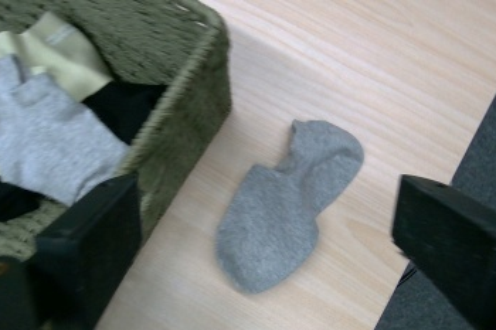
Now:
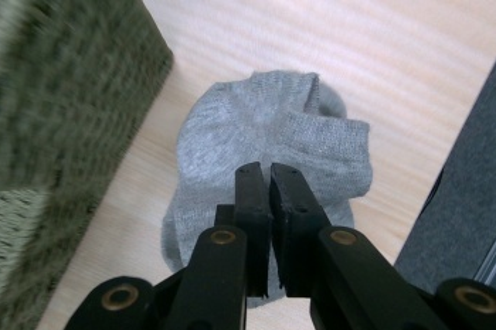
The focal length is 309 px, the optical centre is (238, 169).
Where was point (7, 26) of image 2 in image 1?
[177, 91]
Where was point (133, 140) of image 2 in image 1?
[196, 165]
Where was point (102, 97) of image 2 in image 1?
[194, 131]
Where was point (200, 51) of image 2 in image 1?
[252, 101]
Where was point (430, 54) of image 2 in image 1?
[429, 114]
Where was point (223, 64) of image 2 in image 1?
[269, 111]
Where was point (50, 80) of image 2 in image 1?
[179, 120]
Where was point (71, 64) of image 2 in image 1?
[190, 110]
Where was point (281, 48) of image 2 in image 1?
[314, 103]
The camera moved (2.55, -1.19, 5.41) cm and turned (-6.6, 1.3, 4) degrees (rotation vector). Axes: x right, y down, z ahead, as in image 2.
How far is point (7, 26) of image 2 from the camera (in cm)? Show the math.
Match in image 1: (177, 91)
Lens distortion: small
Corrected for the turn = (177, 91) rotated by (6.6, -1.3, -4) degrees = (161, 56)
Disparity in x = 161 - 7 = 154 px
Pixels from centre = 161 - 238 = -77 px
Depth = (focal length × move right - pixels from centre × move ahead) / disparity = (309 × 2.55 - (-77) × 5.41) / 154 = (787.95 - (-416.57)) / 154 = 1204.52 / 154 = 7.8 cm
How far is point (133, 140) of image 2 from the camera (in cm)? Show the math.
Match in image 1: (196, 165)
Lens distortion: small
Corrected for the turn = (196, 165) rotated by (6.6, -1.3, -4) degrees = (187, 132)
Disparity in x = 187 - 133 = 54 px
Pixels from centre = 187 - 238 = -51 px
Depth = (focal length × move right - pixels from centre × move ahead) / disparity = (309 × 2.55 - (-51) × 5.41) / 54 = (787.95 - (-275.91)) / 54 = 1063.86 / 54 = 19.7 cm
